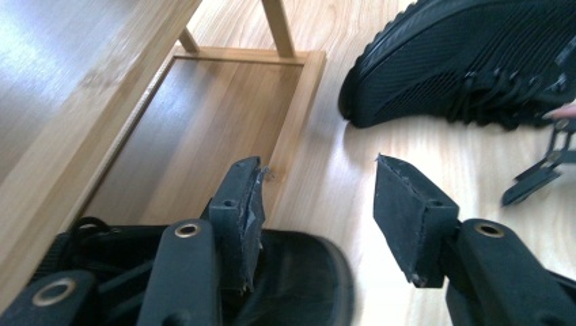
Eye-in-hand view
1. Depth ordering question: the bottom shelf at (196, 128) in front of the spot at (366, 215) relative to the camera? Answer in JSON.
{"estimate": false}
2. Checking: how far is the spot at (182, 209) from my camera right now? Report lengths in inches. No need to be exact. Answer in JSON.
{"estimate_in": 11}
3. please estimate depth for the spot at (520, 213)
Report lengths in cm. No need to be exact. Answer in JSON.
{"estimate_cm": 23}
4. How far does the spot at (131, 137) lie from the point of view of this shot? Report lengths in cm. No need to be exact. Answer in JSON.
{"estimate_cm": 35}
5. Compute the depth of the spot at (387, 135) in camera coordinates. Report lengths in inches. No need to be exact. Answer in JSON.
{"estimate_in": 11}
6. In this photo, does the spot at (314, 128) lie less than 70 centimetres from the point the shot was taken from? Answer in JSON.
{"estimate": true}
